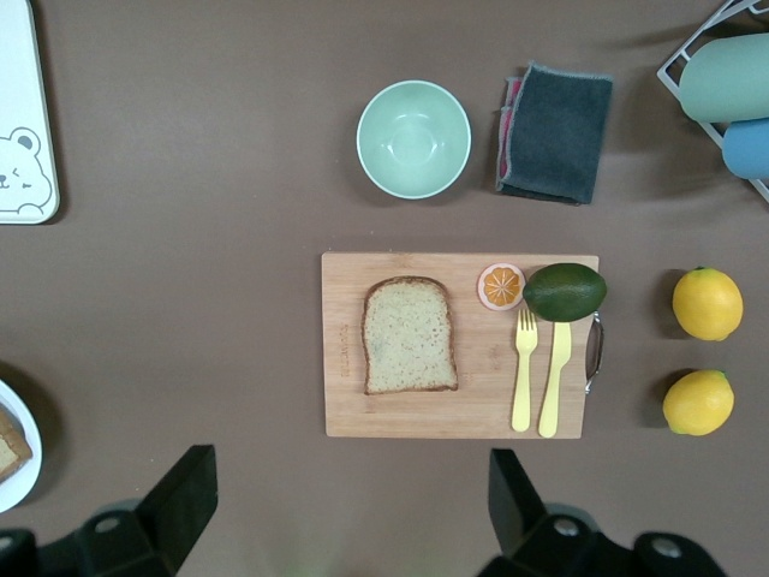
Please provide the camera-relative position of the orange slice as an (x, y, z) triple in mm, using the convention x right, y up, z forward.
137, 10, 551

